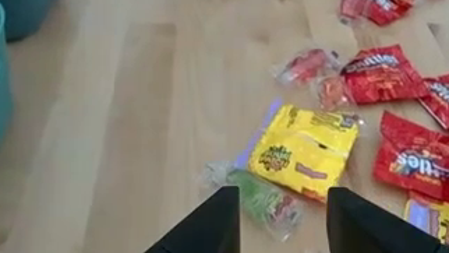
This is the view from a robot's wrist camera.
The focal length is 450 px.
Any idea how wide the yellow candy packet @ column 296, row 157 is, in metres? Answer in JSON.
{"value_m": 0.071}

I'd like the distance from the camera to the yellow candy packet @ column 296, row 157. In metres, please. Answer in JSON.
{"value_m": 0.340}

